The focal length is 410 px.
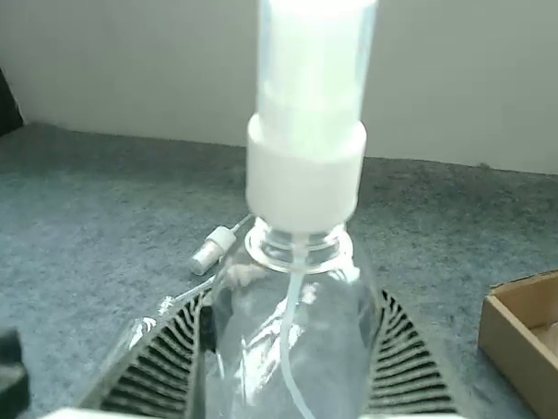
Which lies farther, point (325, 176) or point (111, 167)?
point (111, 167)

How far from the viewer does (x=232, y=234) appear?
0.344 meters

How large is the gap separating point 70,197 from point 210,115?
7.55 inches

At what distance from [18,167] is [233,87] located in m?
0.306

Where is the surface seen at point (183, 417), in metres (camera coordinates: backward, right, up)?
(-0.075, -0.017, -0.037)

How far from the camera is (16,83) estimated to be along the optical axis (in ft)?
2.179

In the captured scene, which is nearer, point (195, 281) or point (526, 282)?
point (526, 282)

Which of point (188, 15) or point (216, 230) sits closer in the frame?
point (216, 230)

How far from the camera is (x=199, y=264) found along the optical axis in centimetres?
32.5

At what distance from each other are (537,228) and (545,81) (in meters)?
0.136

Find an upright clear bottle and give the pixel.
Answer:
(290, 353)

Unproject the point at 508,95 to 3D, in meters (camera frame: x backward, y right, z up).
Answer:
(-0.385, 0.214, 0.106)

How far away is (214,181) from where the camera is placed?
466 millimetres

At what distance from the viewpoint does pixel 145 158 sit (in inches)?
21.21

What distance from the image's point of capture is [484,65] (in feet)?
1.247

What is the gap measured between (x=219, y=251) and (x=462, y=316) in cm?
18.3

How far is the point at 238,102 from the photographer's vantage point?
1.676ft

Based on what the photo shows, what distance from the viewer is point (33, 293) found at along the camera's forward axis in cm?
33.6
